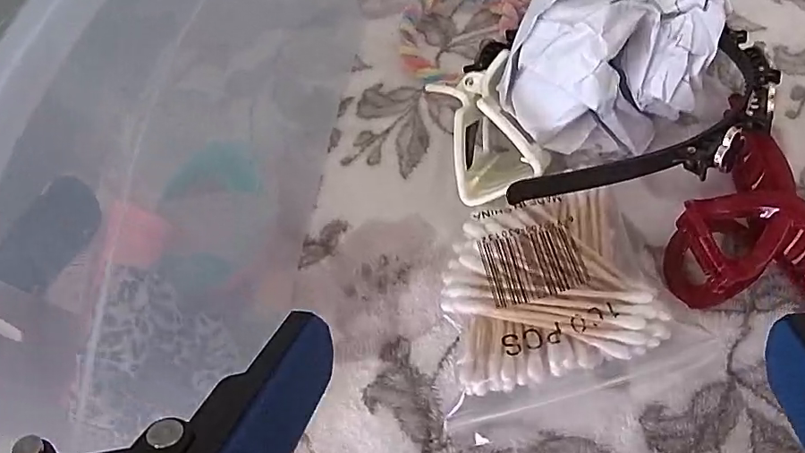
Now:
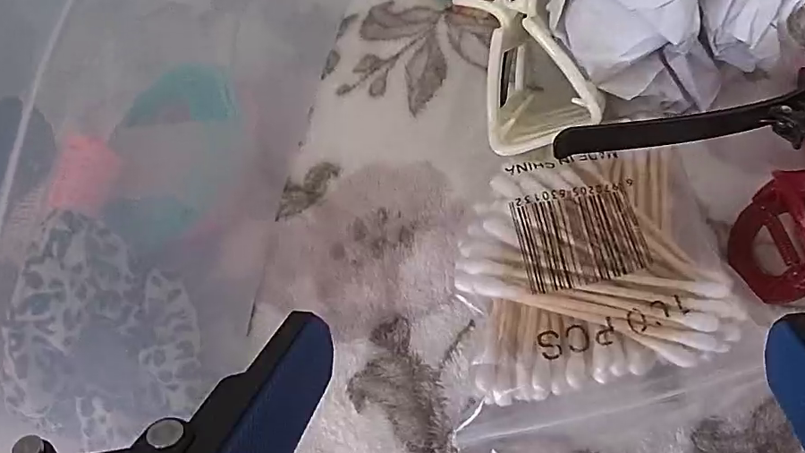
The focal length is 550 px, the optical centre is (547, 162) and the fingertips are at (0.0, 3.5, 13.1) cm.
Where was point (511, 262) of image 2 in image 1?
[480, 286]
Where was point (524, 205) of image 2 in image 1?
[488, 242]
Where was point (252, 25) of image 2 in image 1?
[264, 107]
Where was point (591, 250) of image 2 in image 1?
[541, 272]
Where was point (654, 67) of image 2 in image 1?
[587, 126]
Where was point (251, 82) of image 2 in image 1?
[269, 158]
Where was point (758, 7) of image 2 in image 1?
[667, 68]
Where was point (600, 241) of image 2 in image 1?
[548, 266]
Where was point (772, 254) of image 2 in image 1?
[696, 268]
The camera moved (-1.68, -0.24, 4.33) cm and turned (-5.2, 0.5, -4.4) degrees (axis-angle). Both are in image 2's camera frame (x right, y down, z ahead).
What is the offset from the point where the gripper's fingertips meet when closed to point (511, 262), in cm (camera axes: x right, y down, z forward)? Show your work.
Match in image 1: (480, 286)
Lens distortion: small
With the camera's turn undone = (480, 286) rotated by (5.2, -0.5, 4.4) degrees = (469, 229)
Parallax in x = 469 - 511 = -42 px
Pixels from centre = 469 - 547 = -78 px
Depth = (focal length * move right - pixels from centre * move ahead) / parallax = (550 * (-1.68) - (-78) * 4.33) / (-42) = (-924 - (-337.74)) / (-42) = -586.26 / (-42) = 14.0 cm
Right of the camera = (x - centre x) * depth / focal length = (511 - 547) * 14.0 / 550 = -0.9 cm
Down from the camera = (y - centre y) * depth / focal length = (262 - 162) * 14.0 / 550 = 2.5 cm
Offset = (right, down, depth) - fingertips = (-0.9, 2.5, 14.0) - (0.0, 3.5, 13.1) = (-0.9, -1.0, 0.9) cm
Between the fingers? maybe
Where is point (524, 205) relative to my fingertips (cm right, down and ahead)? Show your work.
Match in image 1: (488, 242)
Lens distortion: small
With the camera's turn undone = (488, 242) rotated by (5.2, -0.5, 4.4) degrees = (480, 187)
Parallax in x = 480 - 524 = -44 px
Pixels from centre = 480 - 547 = -67 px
Depth = (focal length * move right - pixels from centre * move ahead) / parallax = (550 * (-1.68) - (-67) * 4.33) / (-44) = (-924 - (-290.11)) / (-44) = -633.89 / (-44) = 14.4 cm
Right of the camera = (x - centre x) * depth / focal length = (524 - 547) * 14.4 / 550 = -0.6 cm
Down from the camera = (y - centre y) * depth / focal length = (205 - 162) * 14.4 / 550 = 1.1 cm
Offset = (right, down, depth) - fingertips = (-0.6, 1.1, 14.4) - (0.0, 3.5, 13.1) = (-0.6, -2.4, 1.3) cm
Between the fingers? no
